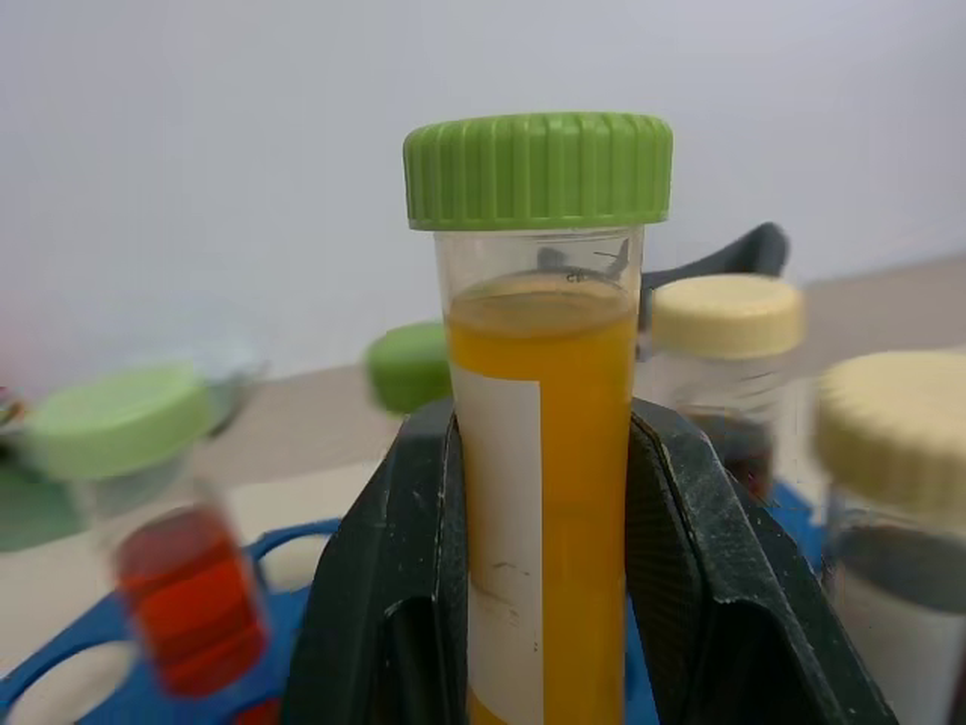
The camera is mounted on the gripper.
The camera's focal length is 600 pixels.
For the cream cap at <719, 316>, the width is 36 mm.
